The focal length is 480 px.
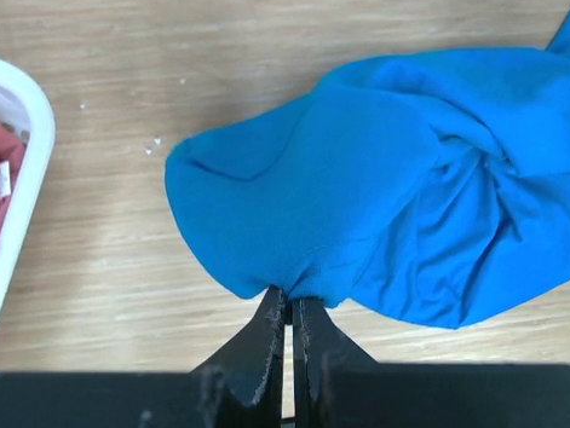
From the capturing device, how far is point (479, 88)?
35.0 centimetres

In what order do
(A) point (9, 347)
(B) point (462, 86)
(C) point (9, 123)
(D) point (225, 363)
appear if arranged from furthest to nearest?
(A) point (9, 347) > (C) point (9, 123) > (B) point (462, 86) > (D) point (225, 363)

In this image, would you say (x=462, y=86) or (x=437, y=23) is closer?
(x=462, y=86)

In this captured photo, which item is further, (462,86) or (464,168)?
(464,168)

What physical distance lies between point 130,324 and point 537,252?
368 millimetres

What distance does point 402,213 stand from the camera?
40.0 centimetres

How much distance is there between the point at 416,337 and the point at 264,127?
0.254m

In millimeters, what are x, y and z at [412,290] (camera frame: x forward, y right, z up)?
(408, 111, -67)

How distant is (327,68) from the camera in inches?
15.68

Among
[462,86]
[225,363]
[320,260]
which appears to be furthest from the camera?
[462,86]

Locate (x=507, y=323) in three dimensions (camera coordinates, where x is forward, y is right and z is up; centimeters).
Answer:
(44.4, 21.5, -10.6)

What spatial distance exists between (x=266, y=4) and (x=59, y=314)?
31.3 cm

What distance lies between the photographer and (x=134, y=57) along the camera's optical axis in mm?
386

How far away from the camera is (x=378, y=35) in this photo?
15.64 inches

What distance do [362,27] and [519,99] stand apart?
5.43 inches

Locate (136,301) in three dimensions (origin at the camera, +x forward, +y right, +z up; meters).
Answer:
(0.415, -0.129, -0.077)

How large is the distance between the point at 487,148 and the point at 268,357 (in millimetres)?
327

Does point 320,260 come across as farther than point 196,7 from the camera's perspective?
No

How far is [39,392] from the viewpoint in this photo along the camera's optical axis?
0.033 meters

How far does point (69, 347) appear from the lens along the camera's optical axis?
0.416 metres

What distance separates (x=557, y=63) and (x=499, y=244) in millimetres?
155

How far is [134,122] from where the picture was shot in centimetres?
39.3

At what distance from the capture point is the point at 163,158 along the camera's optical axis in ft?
1.309
